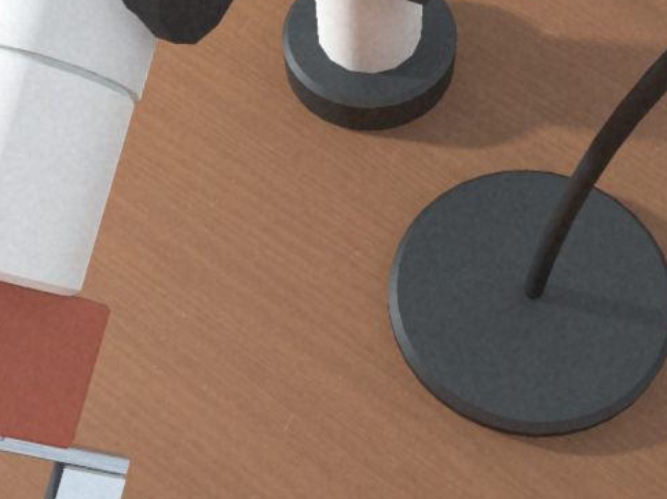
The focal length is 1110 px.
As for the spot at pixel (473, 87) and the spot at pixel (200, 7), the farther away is the spot at pixel (473, 87).
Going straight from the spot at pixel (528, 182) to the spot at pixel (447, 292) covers 0.090 m.
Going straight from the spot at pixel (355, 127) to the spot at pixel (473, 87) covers 0.086 m.
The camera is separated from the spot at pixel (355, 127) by 0.712 m.
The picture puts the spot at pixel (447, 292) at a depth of 0.647 m.
